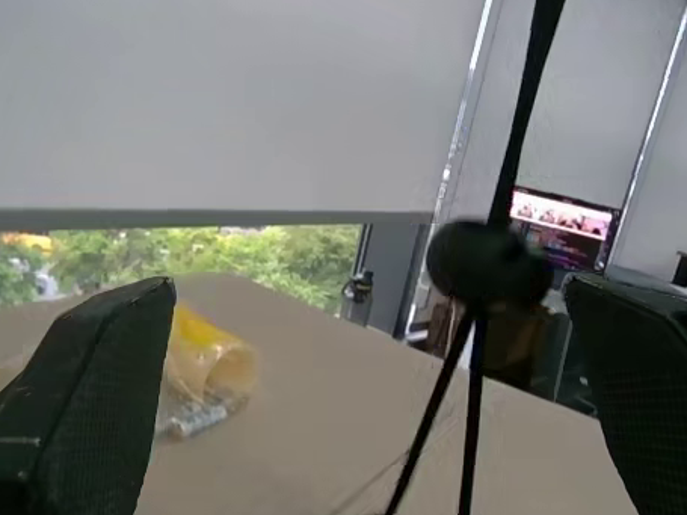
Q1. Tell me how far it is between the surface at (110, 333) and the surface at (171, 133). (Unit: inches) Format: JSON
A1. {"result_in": 26.9}

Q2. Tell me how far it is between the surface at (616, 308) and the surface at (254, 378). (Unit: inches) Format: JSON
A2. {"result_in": 14.9}

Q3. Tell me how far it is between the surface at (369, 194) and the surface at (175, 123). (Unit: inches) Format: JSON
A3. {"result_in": 18.7}

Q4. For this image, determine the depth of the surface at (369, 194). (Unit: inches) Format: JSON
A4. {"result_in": 43.9}

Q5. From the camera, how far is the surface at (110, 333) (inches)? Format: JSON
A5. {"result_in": 2.9}

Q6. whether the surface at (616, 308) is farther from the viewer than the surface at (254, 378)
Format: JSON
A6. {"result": false}

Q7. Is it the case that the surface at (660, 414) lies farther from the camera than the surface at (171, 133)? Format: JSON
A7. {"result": false}

